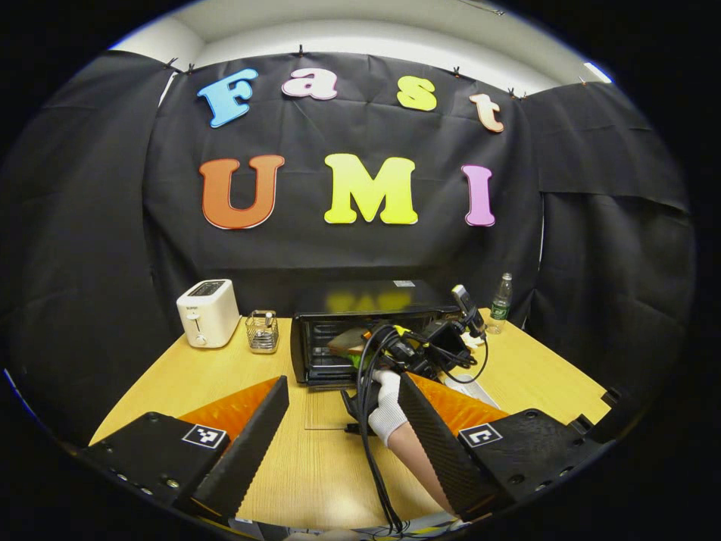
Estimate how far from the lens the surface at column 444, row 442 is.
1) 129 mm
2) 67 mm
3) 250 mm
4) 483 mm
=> 2) 67 mm
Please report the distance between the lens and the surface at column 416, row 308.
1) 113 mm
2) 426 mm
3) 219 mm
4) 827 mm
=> 2) 426 mm
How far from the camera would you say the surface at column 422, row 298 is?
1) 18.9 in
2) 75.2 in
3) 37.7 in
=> 1) 18.9 in
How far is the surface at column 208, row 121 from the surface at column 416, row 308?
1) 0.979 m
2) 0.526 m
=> 1) 0.979 m
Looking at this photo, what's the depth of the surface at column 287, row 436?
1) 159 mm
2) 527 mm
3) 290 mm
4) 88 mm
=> 3) 290 mm
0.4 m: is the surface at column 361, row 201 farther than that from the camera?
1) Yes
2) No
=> 1) Yes
